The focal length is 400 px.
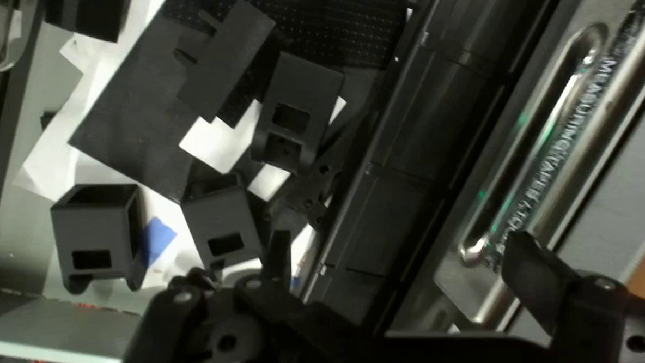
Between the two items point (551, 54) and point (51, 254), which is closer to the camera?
point (551, 54)

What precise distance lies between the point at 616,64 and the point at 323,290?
0.247 meters

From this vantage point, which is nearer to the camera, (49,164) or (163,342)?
(163,342)

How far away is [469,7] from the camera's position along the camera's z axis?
276 millimetres

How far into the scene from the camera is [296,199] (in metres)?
0.329

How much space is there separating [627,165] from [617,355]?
0.138 m

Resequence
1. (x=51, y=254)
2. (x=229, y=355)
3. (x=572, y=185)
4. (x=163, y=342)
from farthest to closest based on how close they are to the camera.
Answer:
1. (x=51, y=254)
2. (x=572, y=185)
3. (x=229, y=355)
4. (x=163, y=342)

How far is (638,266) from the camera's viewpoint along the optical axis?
16.7 centimetres

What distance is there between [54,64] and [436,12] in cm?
26.1

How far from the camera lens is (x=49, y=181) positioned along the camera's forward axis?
0.956ft

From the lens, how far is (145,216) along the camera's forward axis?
0.315 metres

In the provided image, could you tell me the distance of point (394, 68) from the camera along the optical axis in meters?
0.293

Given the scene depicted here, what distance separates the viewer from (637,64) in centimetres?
19.5

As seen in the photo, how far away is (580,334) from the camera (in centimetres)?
8.7

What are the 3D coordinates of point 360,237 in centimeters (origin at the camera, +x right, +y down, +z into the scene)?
(3.1, 4.5, 32.2)

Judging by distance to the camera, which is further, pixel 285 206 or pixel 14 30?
pixel 285 206

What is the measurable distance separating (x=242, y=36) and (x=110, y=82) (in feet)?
0.340

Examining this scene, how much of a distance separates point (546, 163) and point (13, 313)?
1.235 feet

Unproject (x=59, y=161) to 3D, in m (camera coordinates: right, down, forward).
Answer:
(-0.189, -0.015, 0.288)

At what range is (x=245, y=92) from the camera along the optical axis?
0.287 m

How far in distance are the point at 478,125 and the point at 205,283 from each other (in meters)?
0.256

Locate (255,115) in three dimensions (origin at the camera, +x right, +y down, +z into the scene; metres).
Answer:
(-0.052, -0.051, 0.309)

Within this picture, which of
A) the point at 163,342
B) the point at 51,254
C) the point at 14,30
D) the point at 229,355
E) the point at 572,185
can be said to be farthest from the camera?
the point at 51,254
